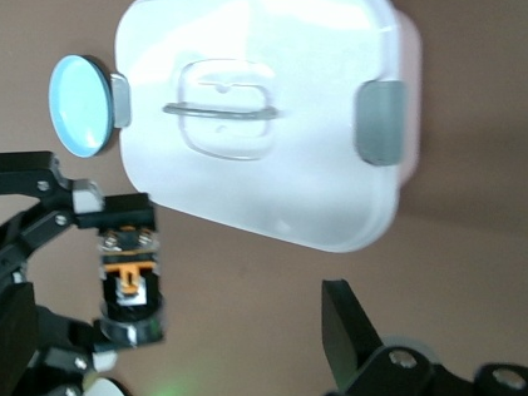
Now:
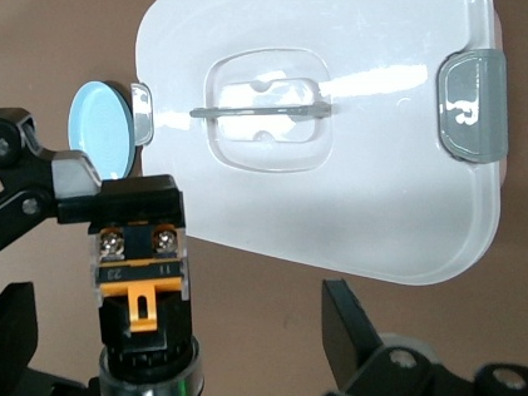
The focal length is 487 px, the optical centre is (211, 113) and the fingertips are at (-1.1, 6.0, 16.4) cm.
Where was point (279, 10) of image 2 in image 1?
[240, 28]
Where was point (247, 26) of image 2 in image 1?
[214, 38]
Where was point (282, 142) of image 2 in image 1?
[238, 135]
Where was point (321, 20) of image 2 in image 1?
[272, 42]
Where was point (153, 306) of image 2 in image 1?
[136, 278]
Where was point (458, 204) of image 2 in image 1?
[365, 195]
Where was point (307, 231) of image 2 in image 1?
[253, 206]
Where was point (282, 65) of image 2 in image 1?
[241, 73]
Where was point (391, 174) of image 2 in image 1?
[318, 169]
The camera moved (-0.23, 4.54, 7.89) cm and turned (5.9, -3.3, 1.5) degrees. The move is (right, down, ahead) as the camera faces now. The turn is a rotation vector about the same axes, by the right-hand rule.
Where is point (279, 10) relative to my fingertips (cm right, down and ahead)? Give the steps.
Same point in image 1: (240, 28)
Lens distortion: small
Corrected for the turn = (240, 28) rotated by (-5.9, 3.3, -1.5) degrees = (266, 78)
Parallax in y = 78 − 10 = 68 px
Pixels from centre = 78 − 113 = -35 px
Depth = (focal length × move down − pixels from centre × move ahead) / parallax = (487 × 4.54 − (-35) × 7.89) / 68 = (2210.98 − (-276.15)) / 68 = 2487.13 / 68 = 36.6 cm
Right of the camera = (x − centre x) × depth / focal length = (279 − 211) × 36.6 / 487 = 5.1 cm
Down from the camera = (y − centre y) × depth / focal length = (10 − 113) × 36.6 / 487 = -7.7 cm
From the fingertips = (right, down, depth) − fingertips = (5.1, -7.7, 36.6) − (-1.1, 6.0, 16.4) = (6.2, -13.7, 20.2) cm
Between the fingers? no
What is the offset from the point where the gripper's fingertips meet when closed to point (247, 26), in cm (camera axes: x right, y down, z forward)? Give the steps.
Same point in image 1: (214, 38)
Lens distortion: small
Corrected for the turn = (214, 38) rotated by (-5.9, 3.3, -1.5) degrees = (241, 88)
Parallax in y = 88 − 26 = 62 px
Pixels from centre = 88 − 113 = -25 px
Depth = (focal length × move down − pixels from centre × move ahead) / parallax = (487 × 4.54 − (-25) × 7.89) / 62 = (2210.98 − (-197.25)) / 62 = 2408.23 / 62 = 38.8 cm
Right of the camera = (x − centre x) × depth / focal length = (247 − 211) × 38.8 / 487 = 2.9 cm
Down from the camera = (y − centre y) × depth / focal length = (26 − 113) × 38.8 / 487 = -6.9 cm
From the fingertips = (right, down, depth) − fingertips = (2.9, -6.9, 38.8) − (-1.1, 6.0, 16.4) = (4.0, -12.9, 22.4) cm
Between the fingers? no
